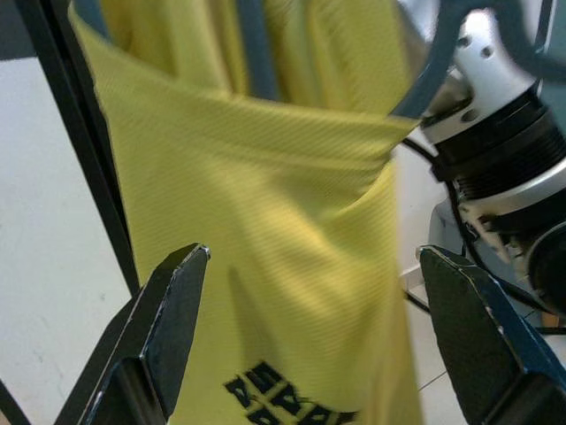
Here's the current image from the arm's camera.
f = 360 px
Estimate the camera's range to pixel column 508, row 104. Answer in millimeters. Roughly 183 mm from the viewpoint.
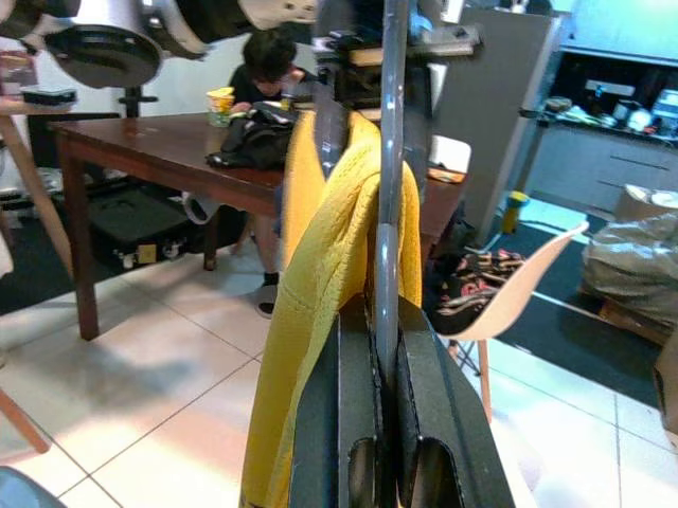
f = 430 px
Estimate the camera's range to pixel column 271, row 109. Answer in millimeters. Roughly 1031 mm from the viewpoint.
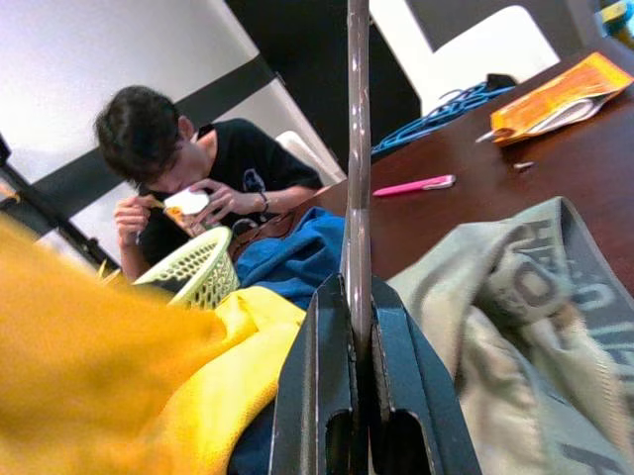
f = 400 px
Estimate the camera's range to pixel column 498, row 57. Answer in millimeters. Roughly 805 mm from the viewpoint.
